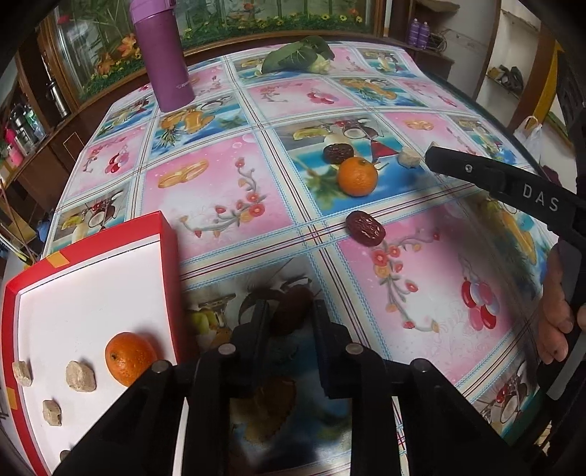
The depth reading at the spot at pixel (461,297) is 0.12 m.
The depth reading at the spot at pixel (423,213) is 0.16 m.
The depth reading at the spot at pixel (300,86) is 0.28 m.
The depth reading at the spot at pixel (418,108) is 0.26 m.
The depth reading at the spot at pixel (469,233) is 0.15 m.
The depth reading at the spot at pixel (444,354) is 0.11 m.
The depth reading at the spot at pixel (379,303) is 0.13 m.
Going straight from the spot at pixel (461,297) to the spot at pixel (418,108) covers 0.29 m.
